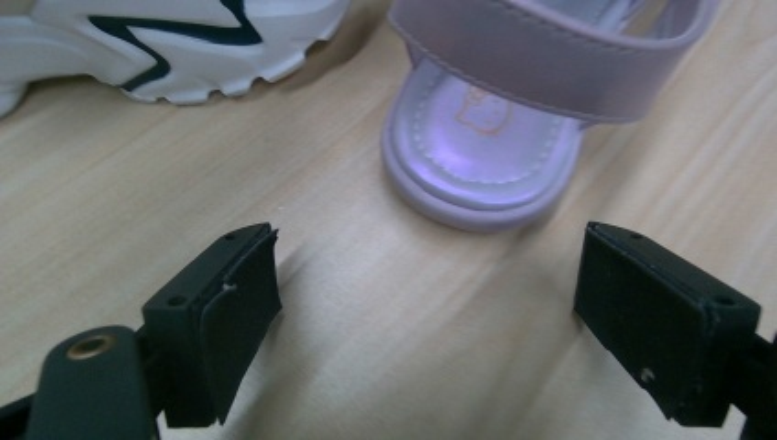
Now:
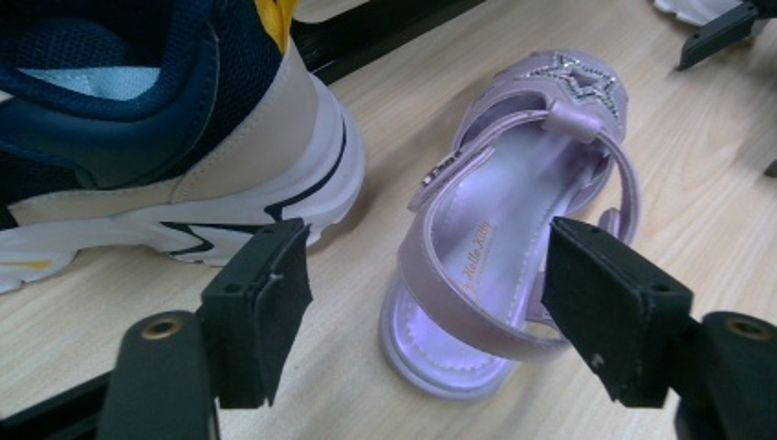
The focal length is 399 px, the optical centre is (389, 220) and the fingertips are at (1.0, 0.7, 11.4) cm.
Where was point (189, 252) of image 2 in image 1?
[145, 81]
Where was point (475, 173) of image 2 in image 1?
out of view
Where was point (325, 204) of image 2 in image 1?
[302, 2]
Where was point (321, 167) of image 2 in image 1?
out of view
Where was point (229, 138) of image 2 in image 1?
out of view
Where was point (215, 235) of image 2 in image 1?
[167, 45]
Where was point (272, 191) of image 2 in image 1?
out of view
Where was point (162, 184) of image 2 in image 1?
out of view
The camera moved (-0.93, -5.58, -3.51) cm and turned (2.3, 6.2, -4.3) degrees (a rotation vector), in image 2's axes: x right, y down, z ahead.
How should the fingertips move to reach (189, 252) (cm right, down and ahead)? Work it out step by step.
In image 1: (145, 81)
Lens distortion: small
Corrected for the turn = (145, 81) rotated by (-2.3, -6.2, 4.3) degrees = (97, 69)
Disparity in y = 69 - 252 = -183 px
Pixels from centre = 69 - 220 = -151 px
Depth = (focal length * move down - pixels from centre * move ahead) / disparity = (399 * (-5.58) - (-151) * (-3.51)) / (-183) = (-2226.42 - 530.01) / (-183) = -2756.43 / (-183) = 15.1 cm
Right of the camera = (x - centre x) * depth / focal length = (189 - 389) * 15.1 / 399 = -7.6 cm
Down from the camera = (y - centre y) * depth / focal length = (252 - 220) * 15.1 / 399 = 1.2 cm
From the fingertips = (right, down, depth) - fingertips = (-7.6, 1.2, 15.1) - (1.0, 0.7, 11.4) = (-8.6, 0.5, 3.7) cm
Between the fingers? no
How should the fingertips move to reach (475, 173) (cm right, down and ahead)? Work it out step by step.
In image 1: out of view, so can't triangulate
Depth ≈ 15.9 cm
Right of the camera = (x - centre x) * depth / focal length = (475 - 389) * 15.9 / 399 = 3.4 cm
Down from the camera = (y - centre y) * depth / focal length = (173 - 220) * 15.9 / 399 = -1.9 cm
From the fingertips = (right, down, depth) - fingertips = (3.4, -1.9, 15.9) - (1.0, 0.7, 11.4) = (2.4, -2.6, 4.5) cm
Between the fingers? no
